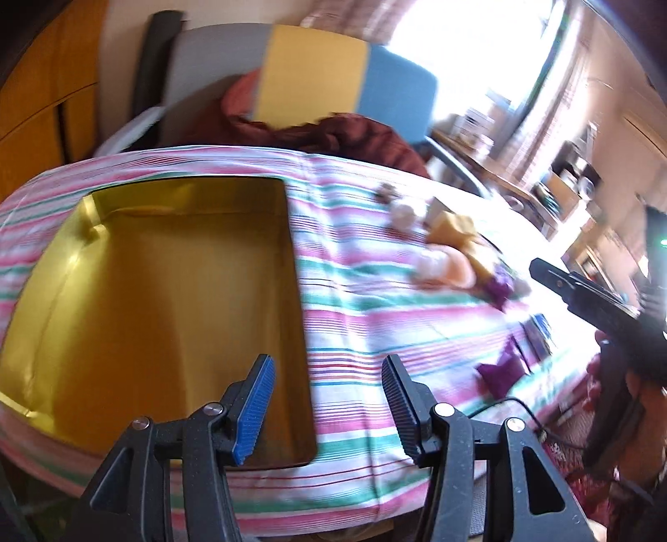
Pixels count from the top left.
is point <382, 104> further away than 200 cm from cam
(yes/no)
No
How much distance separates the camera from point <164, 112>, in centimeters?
63.9 cm
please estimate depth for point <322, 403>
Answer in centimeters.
17.9 cm
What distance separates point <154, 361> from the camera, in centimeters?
16.5 cm
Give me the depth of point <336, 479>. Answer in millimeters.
146 mm
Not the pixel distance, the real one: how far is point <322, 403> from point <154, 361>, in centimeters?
13.8 cm
